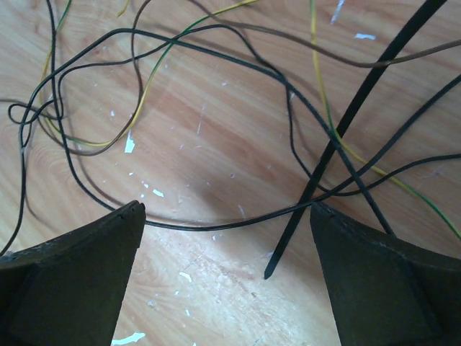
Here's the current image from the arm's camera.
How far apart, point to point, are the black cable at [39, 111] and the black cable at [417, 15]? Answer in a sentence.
I'd say 0.269 m.
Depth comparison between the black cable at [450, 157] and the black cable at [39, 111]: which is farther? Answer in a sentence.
The more distant is the black cable at [39, 111].
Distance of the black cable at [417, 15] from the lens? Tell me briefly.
Roughly 0.137 m from the viewpoint.
